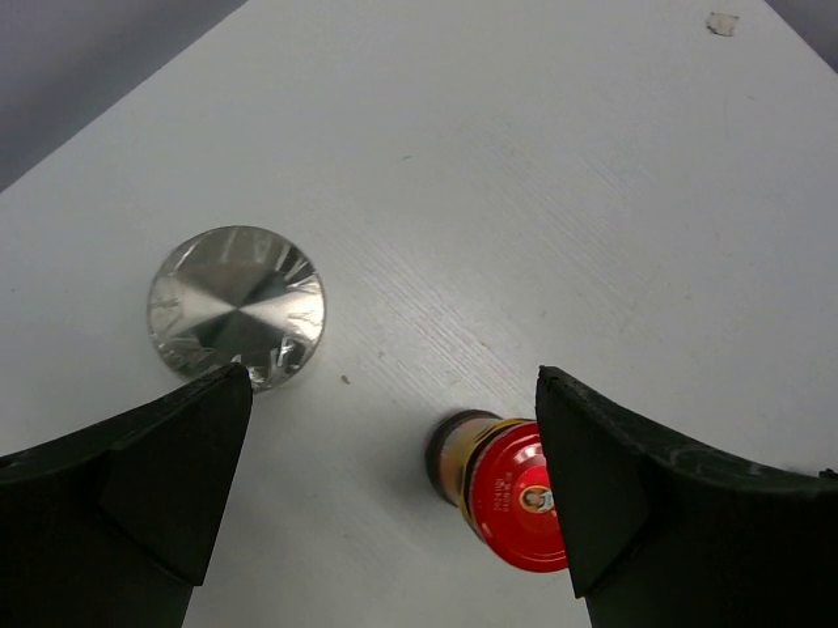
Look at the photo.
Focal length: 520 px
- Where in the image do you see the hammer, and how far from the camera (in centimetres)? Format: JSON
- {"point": null, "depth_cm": null}
